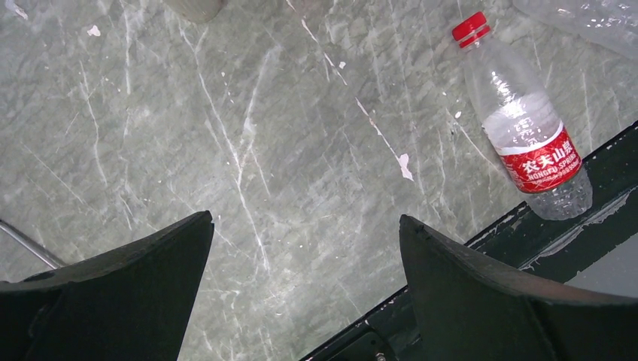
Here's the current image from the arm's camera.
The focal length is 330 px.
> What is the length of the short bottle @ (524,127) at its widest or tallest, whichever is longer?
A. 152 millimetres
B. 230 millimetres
B. 230 millimetres
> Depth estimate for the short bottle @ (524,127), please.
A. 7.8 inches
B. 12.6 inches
B. 12.6 inches
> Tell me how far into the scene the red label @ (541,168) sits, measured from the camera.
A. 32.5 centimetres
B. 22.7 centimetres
A. 32.5 centimetres
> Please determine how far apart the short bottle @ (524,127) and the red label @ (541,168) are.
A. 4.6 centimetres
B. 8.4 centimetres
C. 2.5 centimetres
A. 4.6 centimetres
